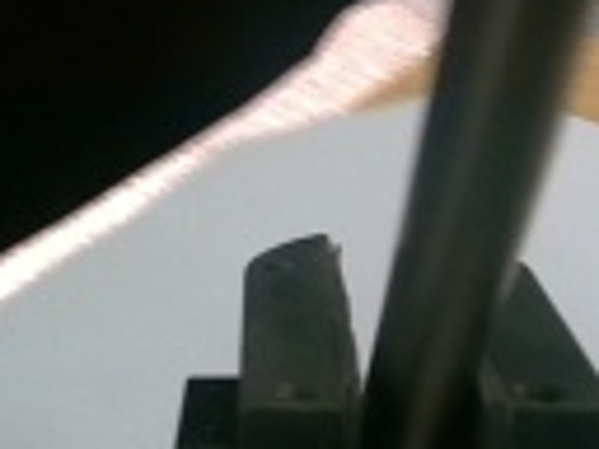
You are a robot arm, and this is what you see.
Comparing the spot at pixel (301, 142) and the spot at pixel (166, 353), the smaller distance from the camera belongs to the spot at pixel (166, 353).
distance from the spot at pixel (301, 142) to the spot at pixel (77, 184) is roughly 87.6 centimeters
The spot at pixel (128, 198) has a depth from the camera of 138.4 centimeters.
